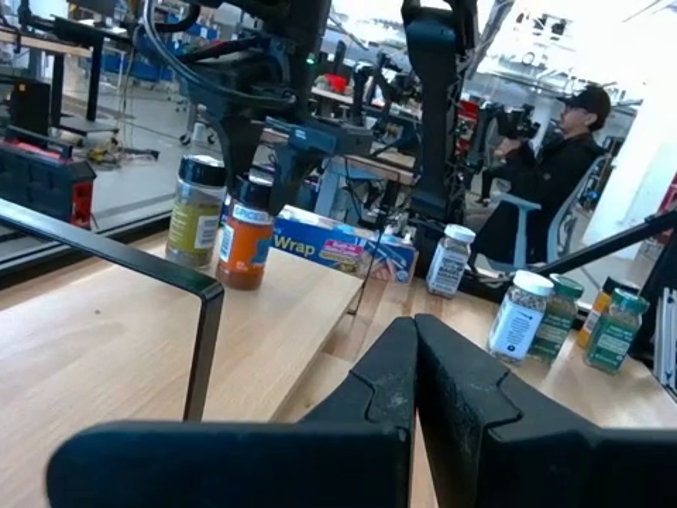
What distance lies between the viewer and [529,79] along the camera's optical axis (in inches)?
155.25

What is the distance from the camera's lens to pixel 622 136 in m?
3.949

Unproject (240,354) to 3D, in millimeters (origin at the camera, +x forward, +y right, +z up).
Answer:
(349, -73, -76)

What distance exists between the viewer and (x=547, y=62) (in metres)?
3.964

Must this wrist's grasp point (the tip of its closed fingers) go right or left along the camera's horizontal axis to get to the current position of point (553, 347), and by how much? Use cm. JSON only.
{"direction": "right", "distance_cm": 25.9}

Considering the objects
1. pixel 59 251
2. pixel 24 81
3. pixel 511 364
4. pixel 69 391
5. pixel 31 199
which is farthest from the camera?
pixel 24 81

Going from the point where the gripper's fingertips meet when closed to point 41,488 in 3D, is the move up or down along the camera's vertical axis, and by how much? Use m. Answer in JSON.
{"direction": "down", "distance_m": 0.087}

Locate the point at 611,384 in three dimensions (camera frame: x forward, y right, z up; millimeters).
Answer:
(565, 353, -169)

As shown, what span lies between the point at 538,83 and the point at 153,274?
4462mm

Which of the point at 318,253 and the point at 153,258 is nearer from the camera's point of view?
the point at 153,258

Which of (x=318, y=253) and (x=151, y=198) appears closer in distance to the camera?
(x=318, y=253)

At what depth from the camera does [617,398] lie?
532 millimetres

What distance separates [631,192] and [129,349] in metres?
4.191

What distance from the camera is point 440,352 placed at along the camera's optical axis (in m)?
0.083

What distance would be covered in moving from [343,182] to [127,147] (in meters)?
2.036

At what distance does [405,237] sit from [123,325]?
0.460 m

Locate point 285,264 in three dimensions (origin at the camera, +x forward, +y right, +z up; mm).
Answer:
(536, -60, -12)

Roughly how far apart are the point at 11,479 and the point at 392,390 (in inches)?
9.03

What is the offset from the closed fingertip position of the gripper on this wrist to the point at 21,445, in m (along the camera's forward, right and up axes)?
(0.124, -0.173, -0.074)

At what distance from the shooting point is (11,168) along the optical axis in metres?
2.075

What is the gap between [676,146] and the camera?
11.208 feet

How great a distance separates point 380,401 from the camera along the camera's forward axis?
65 mm

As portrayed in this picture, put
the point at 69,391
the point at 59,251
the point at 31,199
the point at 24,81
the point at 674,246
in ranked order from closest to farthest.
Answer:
1. the point at 69,391
2. the point at 59,251
3. the point at 674,246
4. the point at 31,199
5. the point at 24,81

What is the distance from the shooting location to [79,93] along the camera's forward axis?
3614 mm

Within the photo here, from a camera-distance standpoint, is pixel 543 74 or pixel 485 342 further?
pixel 543 74

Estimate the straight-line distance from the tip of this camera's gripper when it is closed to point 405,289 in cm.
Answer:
58.3

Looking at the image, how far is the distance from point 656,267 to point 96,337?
751mm
